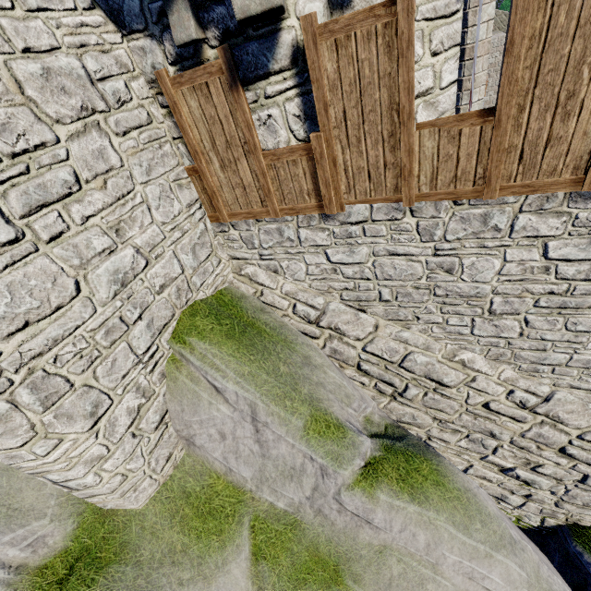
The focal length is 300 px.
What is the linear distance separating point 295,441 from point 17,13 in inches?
229

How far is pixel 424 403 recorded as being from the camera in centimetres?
633

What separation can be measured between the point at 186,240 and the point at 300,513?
474 centimetres

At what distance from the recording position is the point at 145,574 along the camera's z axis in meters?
4.07

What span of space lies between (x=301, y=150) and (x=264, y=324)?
2965 mm

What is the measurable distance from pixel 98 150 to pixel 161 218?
3.62ft

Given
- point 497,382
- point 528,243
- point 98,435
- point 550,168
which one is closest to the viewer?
point 550,168

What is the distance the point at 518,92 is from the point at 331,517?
5.94 meters

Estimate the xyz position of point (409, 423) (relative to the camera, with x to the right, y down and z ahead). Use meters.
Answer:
(2.66, 2.98, 6.88)

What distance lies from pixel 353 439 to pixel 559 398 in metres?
4.07

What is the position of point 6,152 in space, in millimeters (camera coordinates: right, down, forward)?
(-2702, -1332, 2758)

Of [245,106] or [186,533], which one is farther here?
[186,533]

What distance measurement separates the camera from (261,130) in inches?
159

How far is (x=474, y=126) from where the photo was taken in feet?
10.7

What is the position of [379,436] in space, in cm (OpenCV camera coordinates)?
(154, 256, 538)

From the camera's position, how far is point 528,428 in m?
6.02

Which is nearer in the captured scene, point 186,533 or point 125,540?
point 125,540

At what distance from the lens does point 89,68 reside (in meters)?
3.41

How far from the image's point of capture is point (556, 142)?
10.2 ft

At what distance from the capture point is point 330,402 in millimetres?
5059

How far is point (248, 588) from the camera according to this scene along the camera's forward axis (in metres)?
4.57

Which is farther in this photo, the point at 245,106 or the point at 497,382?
the point at 497,382

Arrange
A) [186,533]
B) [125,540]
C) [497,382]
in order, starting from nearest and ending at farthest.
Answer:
[125,540]
[186,533]
[497,382]
